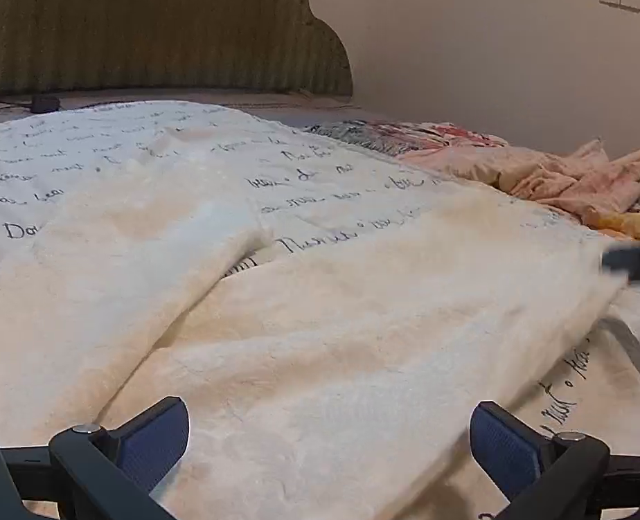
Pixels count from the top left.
> How far into the scene is pixel (607, 202), counting from the camera?
0.80 m.
> From where the camera sits, does pixel (176, 7) lie nearer than the point at (274, 347)? Yes or no?
No.
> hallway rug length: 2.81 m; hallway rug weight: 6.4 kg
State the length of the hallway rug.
2.81 m
> What's the depth of pixel (166, 494) in this frame?
0.14 m.
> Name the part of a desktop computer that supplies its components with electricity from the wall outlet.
The power supply unit
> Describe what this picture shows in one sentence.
A cream fleecy blanket, with dark cursive writing printed on its other side, lies spread over a bed with a headboard and some crumpled fabrics behind it, while two dark gripper fingers show at the bottom of the view.
> How much extra depth does pixel (380, 100) have over pixel (503, 137)?
0.36 m.
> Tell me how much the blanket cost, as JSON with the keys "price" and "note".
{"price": null, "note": "The photo doesn't show what the blanket cost, so I can't tell."}
